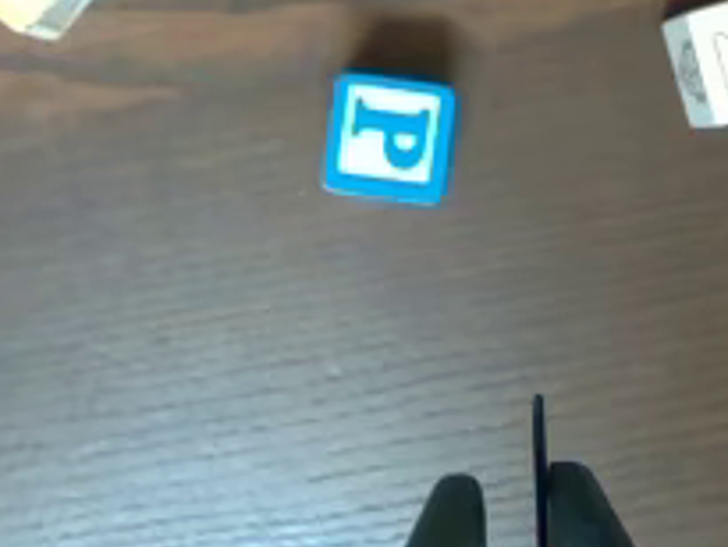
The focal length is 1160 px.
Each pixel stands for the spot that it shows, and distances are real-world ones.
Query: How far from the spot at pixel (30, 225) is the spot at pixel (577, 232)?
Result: It comes to 150mm.
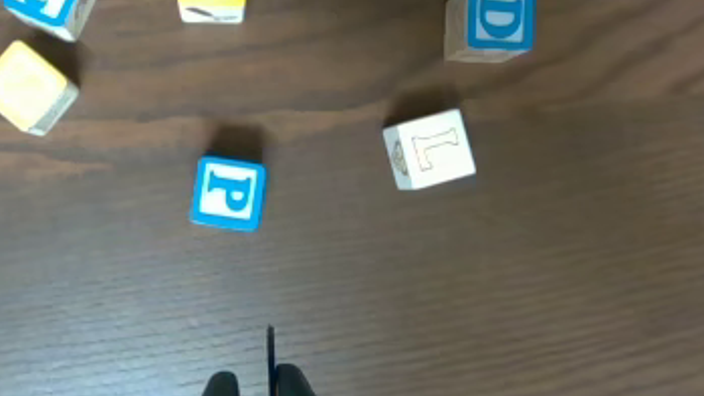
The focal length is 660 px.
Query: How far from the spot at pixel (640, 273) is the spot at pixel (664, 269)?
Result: It comes to 13mm.
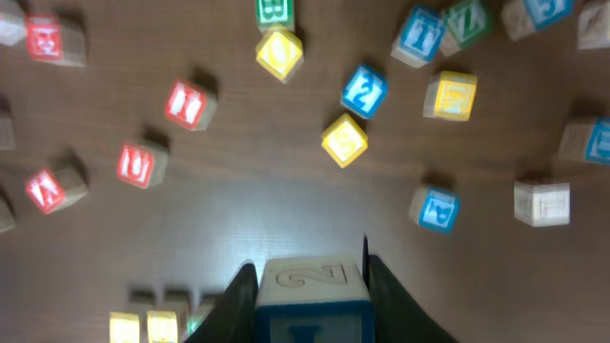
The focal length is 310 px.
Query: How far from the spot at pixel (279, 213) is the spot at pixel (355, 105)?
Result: It comes to 131mm.
